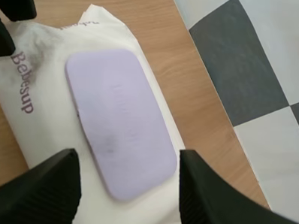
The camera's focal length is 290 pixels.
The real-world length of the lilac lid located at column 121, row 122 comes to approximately 0.108 metres.
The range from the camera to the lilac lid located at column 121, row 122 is 0.209 metres.
